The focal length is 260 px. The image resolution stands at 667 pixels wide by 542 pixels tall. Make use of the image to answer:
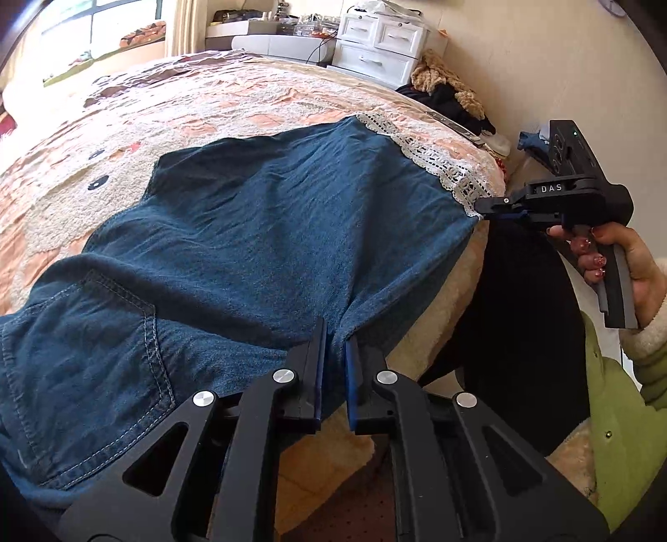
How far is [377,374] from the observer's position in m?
0.077

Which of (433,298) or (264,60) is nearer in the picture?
(433,298)

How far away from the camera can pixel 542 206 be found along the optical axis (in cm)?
19.3

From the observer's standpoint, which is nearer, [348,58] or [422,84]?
[422,84]

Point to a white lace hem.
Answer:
(438, 162)

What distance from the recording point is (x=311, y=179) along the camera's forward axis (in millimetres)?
190

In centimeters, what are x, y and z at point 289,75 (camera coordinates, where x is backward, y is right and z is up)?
(-52.8, -11.4, 49.7)

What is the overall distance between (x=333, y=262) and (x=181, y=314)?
85mm

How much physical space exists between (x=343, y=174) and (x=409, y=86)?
1.259 metres

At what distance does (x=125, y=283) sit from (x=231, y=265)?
63 millimetres

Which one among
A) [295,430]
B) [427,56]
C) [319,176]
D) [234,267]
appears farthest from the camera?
[427,56]

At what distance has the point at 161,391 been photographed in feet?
0.266

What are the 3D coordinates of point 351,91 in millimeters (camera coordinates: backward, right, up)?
(-473, 40, 386)

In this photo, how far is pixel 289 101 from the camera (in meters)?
0.373

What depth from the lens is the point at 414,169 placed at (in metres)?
0.240

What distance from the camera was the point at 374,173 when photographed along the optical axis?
200 mm

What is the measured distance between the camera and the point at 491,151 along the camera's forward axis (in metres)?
0.474

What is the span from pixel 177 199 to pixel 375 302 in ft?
0.496
